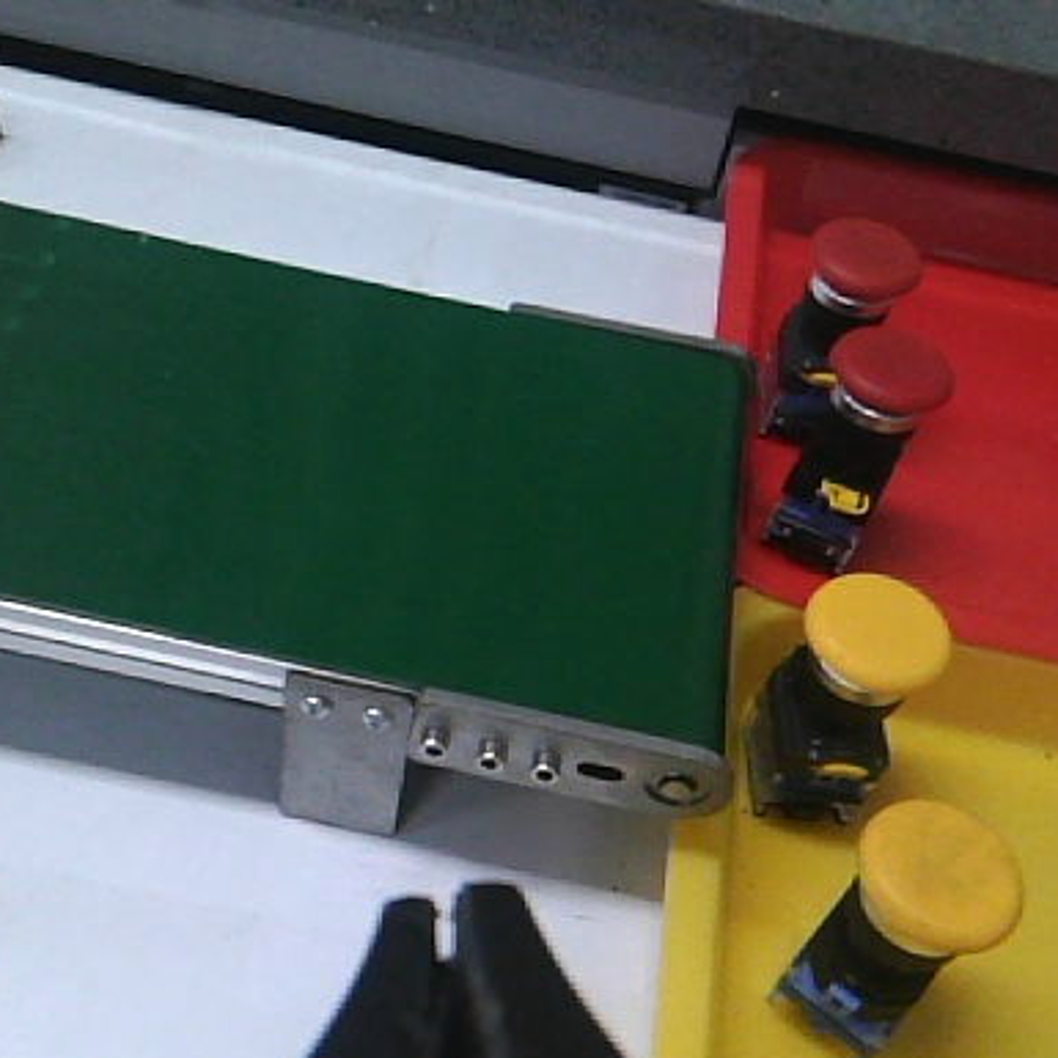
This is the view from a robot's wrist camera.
how wide is the yellow button at (941, 891), more than 1 centimeter?
Answer: Yes.
Quick check: width of the red button at (894, 372)? Round it.
Answer: 3 centimeters.
What's the camera's distance to the red button at (894, 372)? Round it.
Answer: 41 centimeters.
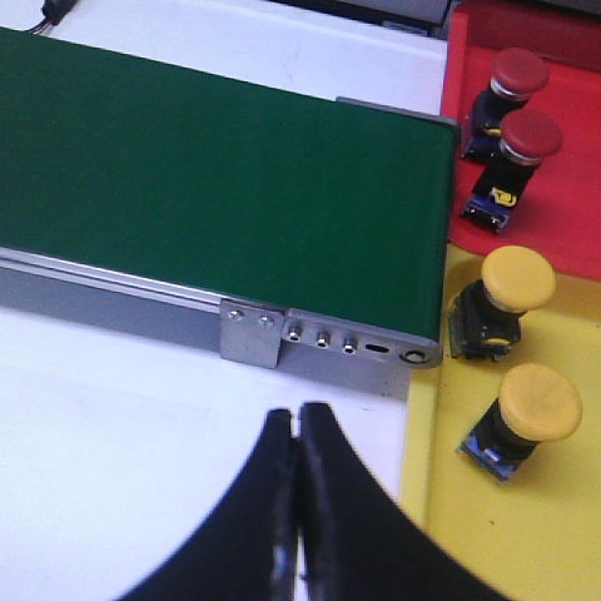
What's the camera's distance to the red button at (530, 132)? Round it.
Answer: 37 centimeters.
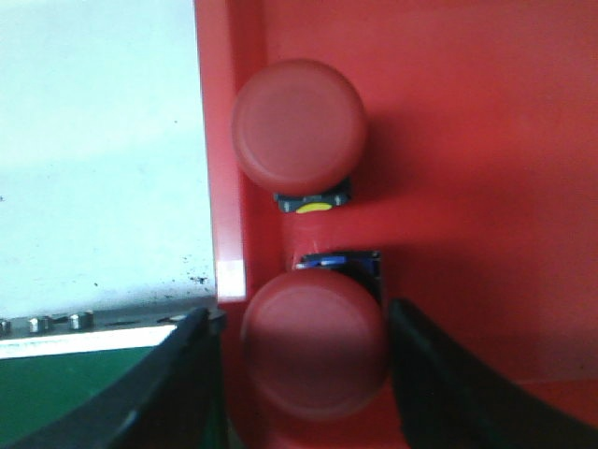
What's the camera's distance to the red button at (300, 126)? Round it.
Answer: 13 centimeters.
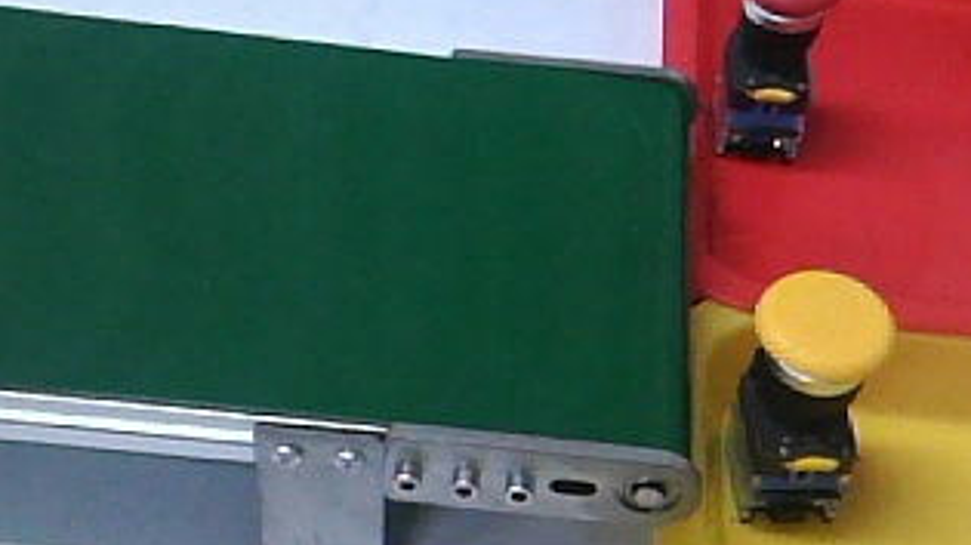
What's the camera's distance to the yellow button at (821, 321)? Round it.
Answer: 41 centimeters.
